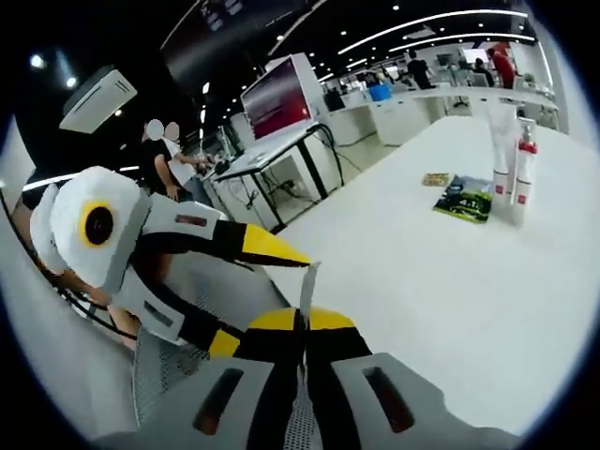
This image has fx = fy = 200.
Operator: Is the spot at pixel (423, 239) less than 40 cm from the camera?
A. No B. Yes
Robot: B
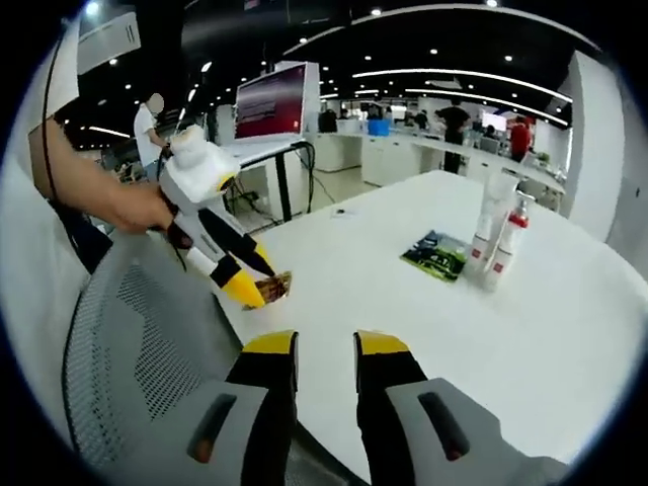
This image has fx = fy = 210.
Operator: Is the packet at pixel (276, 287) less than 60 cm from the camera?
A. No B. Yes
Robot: B
